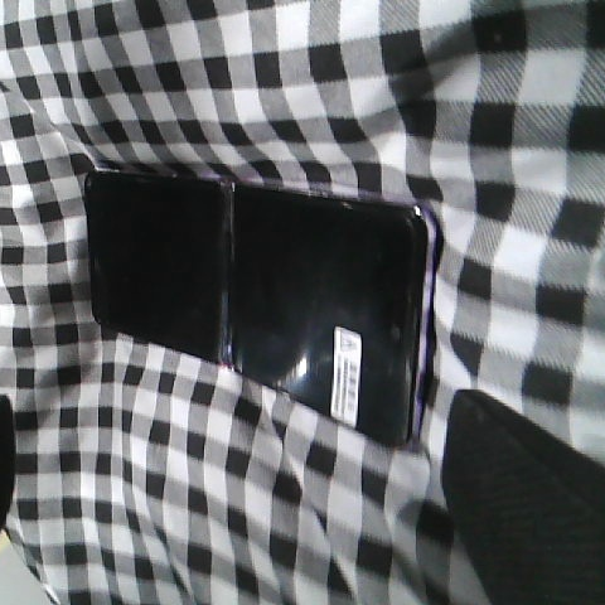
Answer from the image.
sideways alignment to the phone:
0.9cm to the right
